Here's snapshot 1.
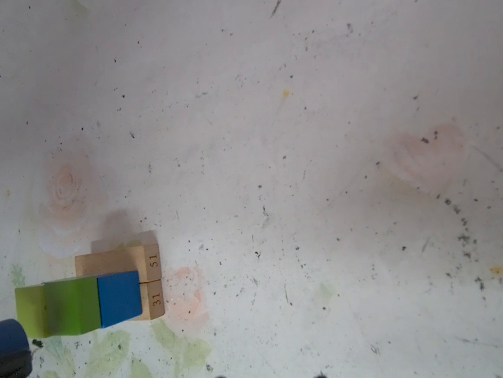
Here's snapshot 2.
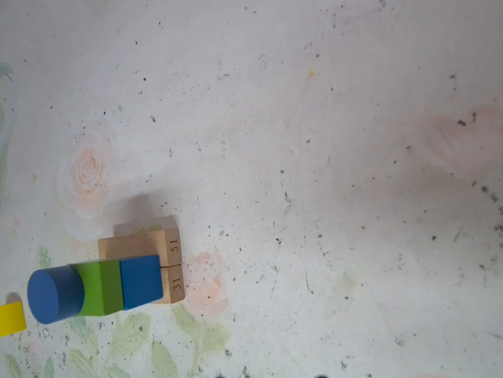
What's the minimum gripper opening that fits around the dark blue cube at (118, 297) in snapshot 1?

Edge to edge, the dark blue cube at (118, 297) in snapshot 1 spans 27 mm.

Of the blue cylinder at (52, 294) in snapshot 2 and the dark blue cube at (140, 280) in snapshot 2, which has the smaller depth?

Comparing how far the blue cylinder at (52, 294) in snapshot 2 and the dark blue cube at (140, 280) in snapshot 2 are from the camera, the nearer is the blue cylinder.

